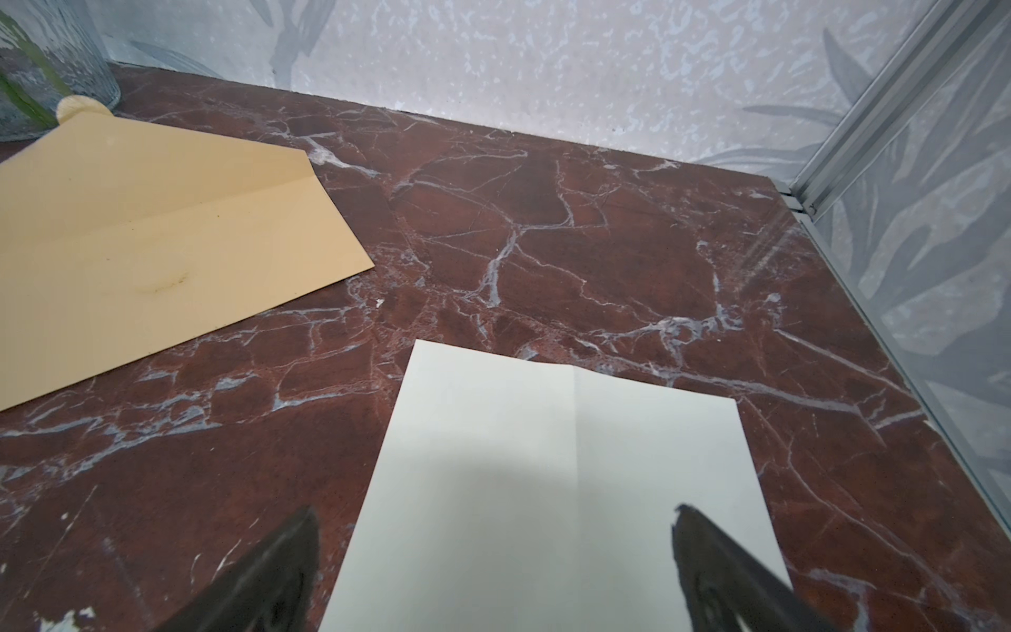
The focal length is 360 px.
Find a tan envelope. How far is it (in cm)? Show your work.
Position in the image: (154, 240)
Edge pixels: (97, 100), (188, 340)
Apparent size = sqrt((188 - 97)**2 + (340 - 100)**2) = 257 px
Actual size ~ 15.5 cm
Depth = focal length * actual size / apparent size = 360 * 15.5 / 257 = 21.7 cm
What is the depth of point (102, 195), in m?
0.224
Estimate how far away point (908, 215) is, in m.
0.319
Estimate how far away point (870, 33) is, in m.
0.320
